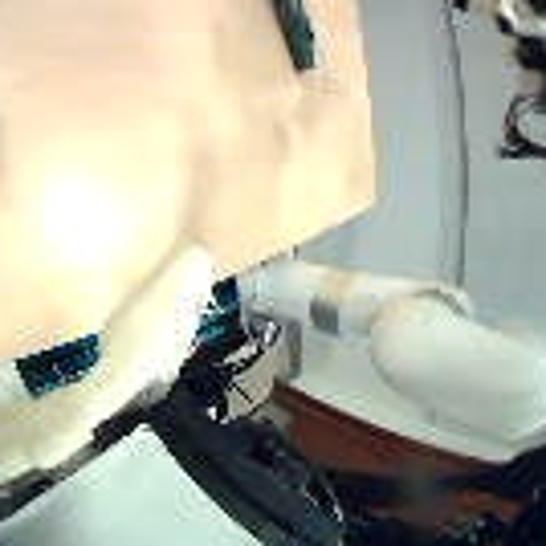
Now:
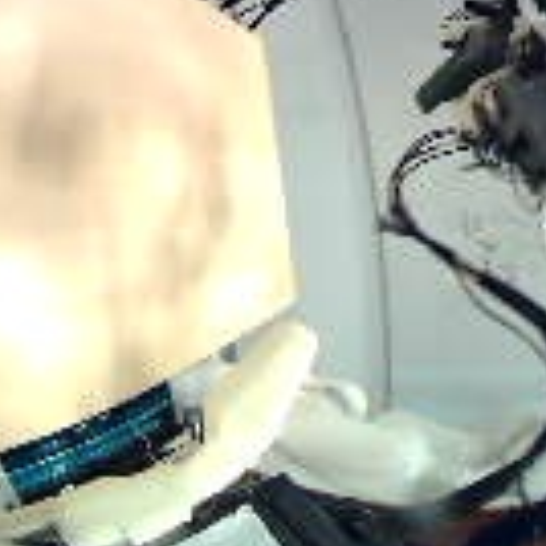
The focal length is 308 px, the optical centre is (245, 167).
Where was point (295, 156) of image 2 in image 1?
[374, 53]
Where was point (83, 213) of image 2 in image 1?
[142, 51]
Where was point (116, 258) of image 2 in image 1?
[182, 112]
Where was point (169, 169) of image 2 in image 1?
[246, 18]
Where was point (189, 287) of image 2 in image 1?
[269, 162]
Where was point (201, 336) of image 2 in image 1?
[281, 224]
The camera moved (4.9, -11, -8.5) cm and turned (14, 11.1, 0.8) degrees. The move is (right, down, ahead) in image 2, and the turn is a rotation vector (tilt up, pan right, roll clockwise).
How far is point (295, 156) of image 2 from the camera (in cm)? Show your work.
In image 1: (374, 53)
Lens distortion: too large to triangulate
Depth ≈ 131.8 cm
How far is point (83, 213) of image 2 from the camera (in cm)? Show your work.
In image 1: (142, 51)
Lens distortion: too large to triangulate
Depth ≈ 38.5 cm
